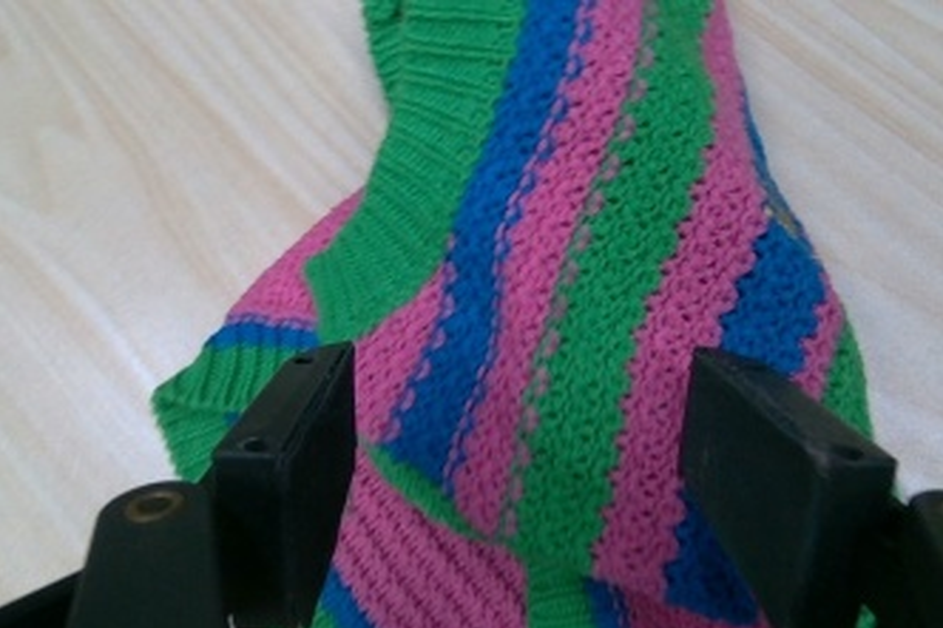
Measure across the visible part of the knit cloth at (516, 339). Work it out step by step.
Physical size ≈ 13.3 cm
Edges: (211, 339), (853, 339)
Size in pixels = 853 - 211 = 642 px
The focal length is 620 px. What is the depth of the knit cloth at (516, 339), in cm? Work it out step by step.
Distance = focal length * physical size / size in pixels = 620 * 13.3 / 642 = 12.8 cm
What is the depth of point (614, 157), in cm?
13.0
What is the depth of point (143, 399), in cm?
16.1
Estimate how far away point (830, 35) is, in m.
0.146
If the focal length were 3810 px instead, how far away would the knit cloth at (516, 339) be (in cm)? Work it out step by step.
Distance = focal length * physical size / size in pixels = 3810 * 13.3 / 642 = 78.9 cm
